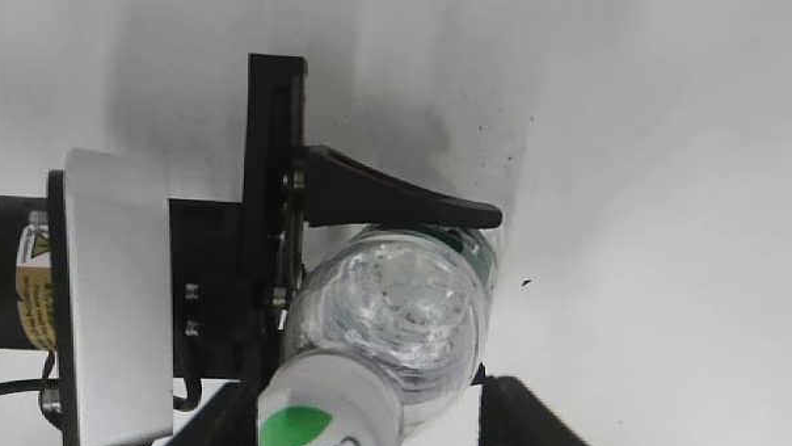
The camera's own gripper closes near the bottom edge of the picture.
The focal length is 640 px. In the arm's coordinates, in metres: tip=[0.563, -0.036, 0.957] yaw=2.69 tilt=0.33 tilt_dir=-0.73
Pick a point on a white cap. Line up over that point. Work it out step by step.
White cap: pixel (329, 413)
Where the gripper would land: (382, 404)
Error right in the picture ≈ -0.009 m
Error up in the picture ≈ -0.001 m
Picture right, in the arm's axes = (cos(yaw), sin(yaw)) = (cos(2.69), sin(2.69)) = (-0.900, 0.436)
Picture up, in the arm's axes = (-sin(yaw), cos(yaw)) = (-0.436, -0.900)
Move = error right × picture right + error up × picture up = -0.009 × (-0.900, 0.436) + (-0.001) × (-0.436, -0.900) = (0.009, -0.003) m
Target = tip + move = (0.563, -0.036) + (0.009, -0.003) = (0.572, -0.039) m
Distance to move = √(0.009² + (-0.003)²) = 0.009 m
Lined up before the move (within 0.02 m)? 0.009 < 0.02, so yes
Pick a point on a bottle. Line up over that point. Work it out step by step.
Bottle: pixel (388, 320)
Where the gripper would land: (382, 404)
Error right in the picture ≈ -0.015 m
Error up in the picture ≈ -0.007 m (measured parallel to the ground, though from here the point appears above the landing spot)
Picture right, in the arm's axes = (cos(yaw), sin(yaw)) = (cos(2.69), sin(2.69)) = (-0.900, 0.436)
Picture up, in the arm's axes = (-sin(yaw), cos(yaw)) = (-0.436, -0.900)
Move = error right × picture right + error up × picture up = -0.015 × (-0.900, 0.436) + (-0.007) × (-0.436, -0.900) = (0.017, 0.000) m
Target = tip + move = (0.563, -0.036) + (0.017, 0.000) = (0.580, -0.036) m
Distance to move = √(0.017² + 0.000²) = 0.017 m
Lined up before the move (within 0.02 m)? 0.017 < 0.02, so yes
